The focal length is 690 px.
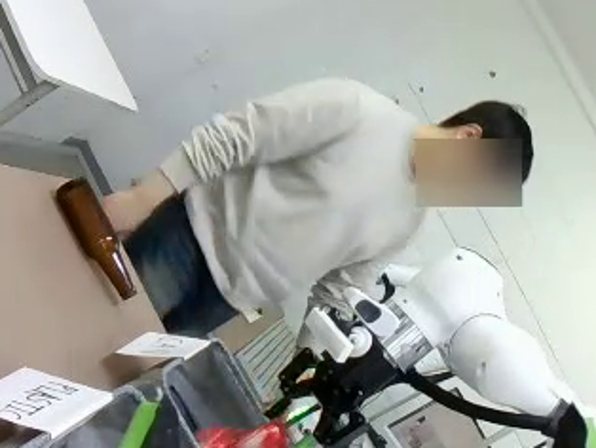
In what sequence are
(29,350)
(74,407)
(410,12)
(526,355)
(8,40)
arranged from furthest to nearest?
1. (410,12)
2. (8,40)
3. (526,355)
4. (29,350)
5. (74,407)

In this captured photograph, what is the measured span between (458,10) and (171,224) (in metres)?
2.761

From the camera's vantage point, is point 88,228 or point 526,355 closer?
point 526,355

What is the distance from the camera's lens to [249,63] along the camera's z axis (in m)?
3.664

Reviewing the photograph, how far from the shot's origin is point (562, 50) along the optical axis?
3.345m

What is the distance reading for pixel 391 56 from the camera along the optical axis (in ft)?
11.662

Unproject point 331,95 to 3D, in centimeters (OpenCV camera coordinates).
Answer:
(5.6, -21.8, 115.5)

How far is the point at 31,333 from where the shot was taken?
2.395ft

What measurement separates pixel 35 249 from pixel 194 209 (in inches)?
16.47

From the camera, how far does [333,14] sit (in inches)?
141.88

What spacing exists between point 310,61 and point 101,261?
280.6 cm

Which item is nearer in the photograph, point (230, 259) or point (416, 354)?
point (416, 354)

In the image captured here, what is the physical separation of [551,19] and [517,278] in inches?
53.54

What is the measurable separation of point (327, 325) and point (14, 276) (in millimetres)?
381

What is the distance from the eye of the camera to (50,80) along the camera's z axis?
1270 mm

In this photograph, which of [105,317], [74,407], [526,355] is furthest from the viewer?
[105,317]

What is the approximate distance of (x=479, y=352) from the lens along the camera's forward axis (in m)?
0.808

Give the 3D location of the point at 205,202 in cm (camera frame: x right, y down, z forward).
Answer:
(-16.5, -4.0, 123.0)

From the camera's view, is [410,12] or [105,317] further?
[410,12]

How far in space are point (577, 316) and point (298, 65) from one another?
6.463 feet

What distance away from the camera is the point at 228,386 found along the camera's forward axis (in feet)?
3.347

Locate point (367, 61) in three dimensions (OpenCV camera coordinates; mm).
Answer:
(364, -863, 3575)

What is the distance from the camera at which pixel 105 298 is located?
0.972 m
